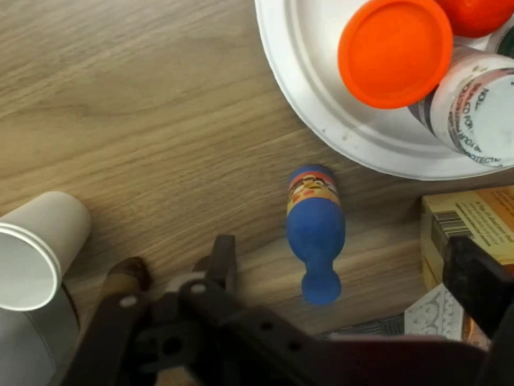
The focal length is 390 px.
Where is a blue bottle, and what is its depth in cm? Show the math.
Position in the image: (316, 231)
Opposite edges: (286, 234), (345, 234)
Span in the image = 345 - 286 = 59 px
Real span ≈ 3.1 cm
Depth = focal length × real span / span in the image = 390 × 3.1 / 59 = 20.5 cm
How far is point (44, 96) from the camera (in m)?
0.254
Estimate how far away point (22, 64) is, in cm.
24.6
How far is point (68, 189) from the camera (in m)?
0.284
